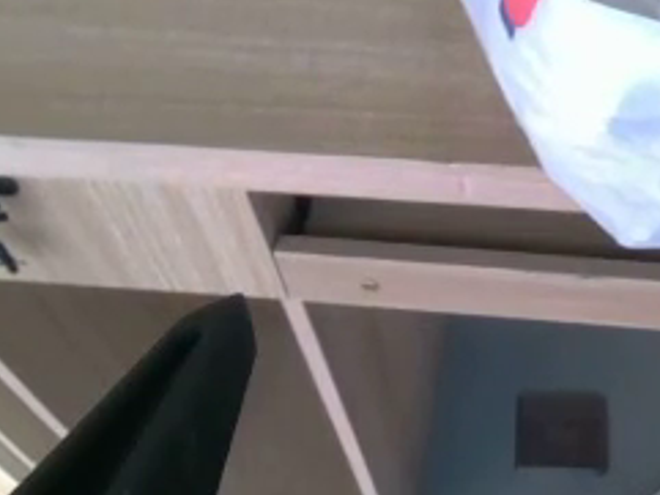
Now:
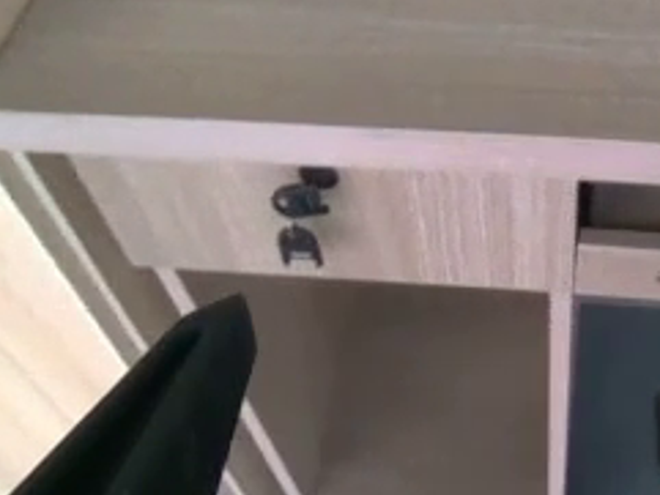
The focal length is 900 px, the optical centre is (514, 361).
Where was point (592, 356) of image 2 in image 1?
[454, 359]
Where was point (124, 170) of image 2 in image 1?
out of view
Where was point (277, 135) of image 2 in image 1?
out of view
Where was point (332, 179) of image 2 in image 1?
[12, 187]
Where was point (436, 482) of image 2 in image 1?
[273, 482]
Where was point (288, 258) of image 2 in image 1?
out of view
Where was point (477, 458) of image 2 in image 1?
[316, 458]
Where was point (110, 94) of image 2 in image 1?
out of view
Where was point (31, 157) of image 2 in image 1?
out of view
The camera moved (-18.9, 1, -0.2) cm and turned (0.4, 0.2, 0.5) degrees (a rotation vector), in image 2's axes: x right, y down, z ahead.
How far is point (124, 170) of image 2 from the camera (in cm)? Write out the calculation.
Match in image 1: out of view, so can't triangulate
Depth by eye ≈ 52.5 cm
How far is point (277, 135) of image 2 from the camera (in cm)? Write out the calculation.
Match in image 1: out of view, so can't triangulate
Depth by eye ≈ 47.2 cm
